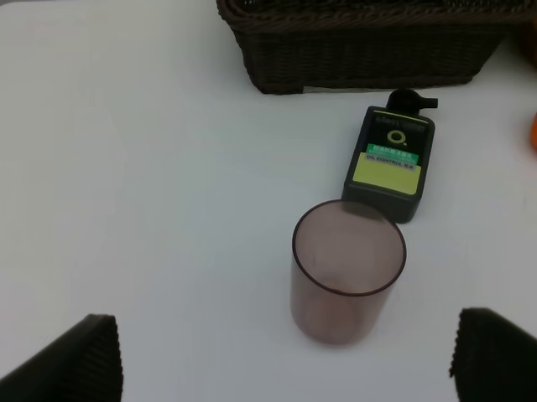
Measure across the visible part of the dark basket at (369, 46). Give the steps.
True size: about 24.8 cm
Edge pixels: (239, 47), (497, 47)
Size in the image = 497 - 239 = 258 px
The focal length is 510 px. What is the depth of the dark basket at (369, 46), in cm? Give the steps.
Distance from the camera = focal length * true size / size in the image = 510 * 24.8 / 258 = 49.0 cm
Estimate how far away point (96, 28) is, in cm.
59.4
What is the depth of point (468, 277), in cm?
41.3
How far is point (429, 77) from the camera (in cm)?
53.0
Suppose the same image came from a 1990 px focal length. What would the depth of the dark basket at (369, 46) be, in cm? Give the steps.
Distance from the camera = focal length * true size / size in the image = 1990 * 24.8 / 258 = 191.3 cm
